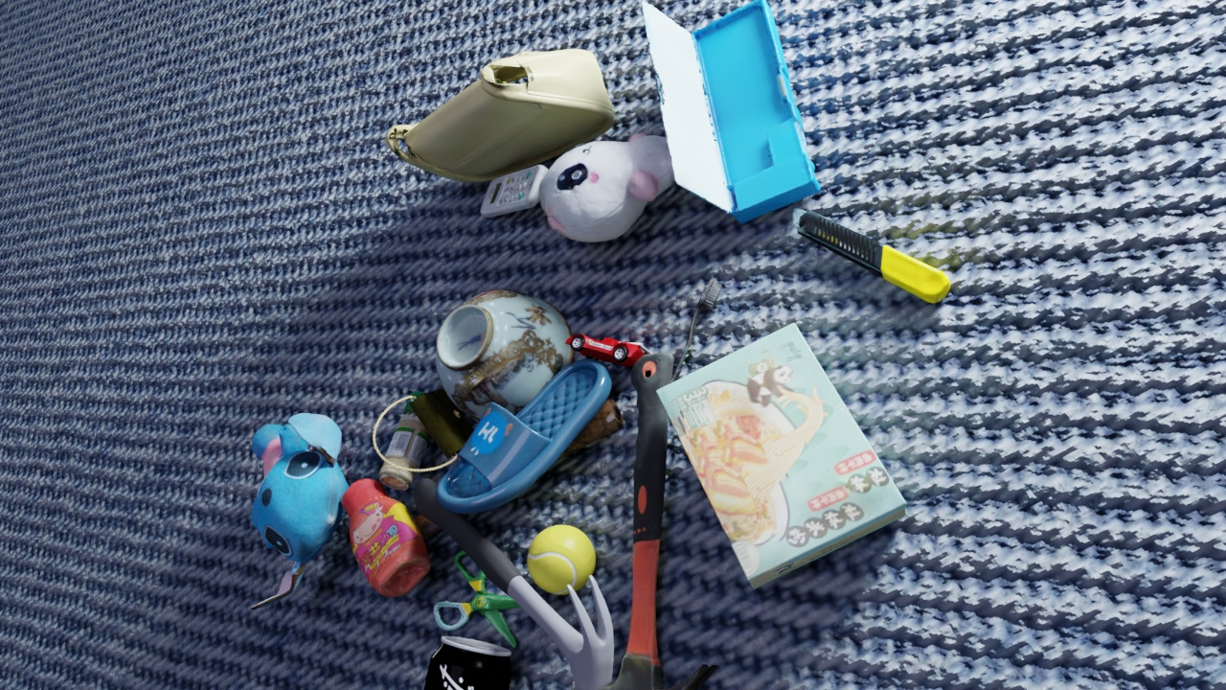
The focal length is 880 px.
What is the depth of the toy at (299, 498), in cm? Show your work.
Edges: (292, 416), (292, 592)
True size ≈ 20.3 cm
Size in the image = 592 - 416 = 176 px
Distance = focal length × true size / size in the image = 880 × 20.3 / 176 = 101.5 cm
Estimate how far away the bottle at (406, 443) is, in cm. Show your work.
Edges: (417, 416), (386, 487)
True size ≈ 8.7 cm
Size in the image = √((417 - 386)² + (487 - 416)²) = 77 px
Distance = focal length × true size / size in the image = 880 × 8.7 / 77 = 99.4 cm
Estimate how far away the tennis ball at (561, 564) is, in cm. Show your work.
Edges: (561, 524), (561, 595)
True size ≈ 6.8 cm
Size in the image = 595 - 524 = 71 px
Distance = focal length × true size / size in the image = 880 × 6.8 / 71 = 84.3 cm
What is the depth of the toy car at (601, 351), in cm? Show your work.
Edges: (565, 341), (641, 357)
True size ≈ 8.1 cm
Size in the image = √((641 - 565)² + (357 - 341)²) = 78 px
Distance = focal length × true size / size in the image = 880 × 8.1 / 78 = 91.4 cm
